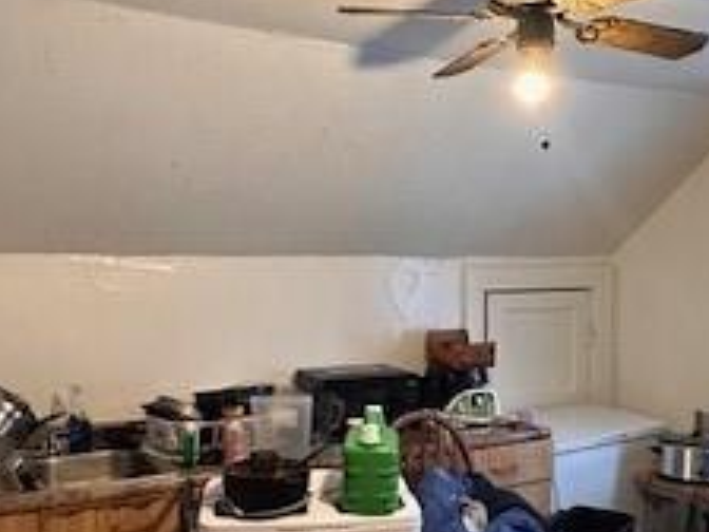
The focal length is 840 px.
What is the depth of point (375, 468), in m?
2.361
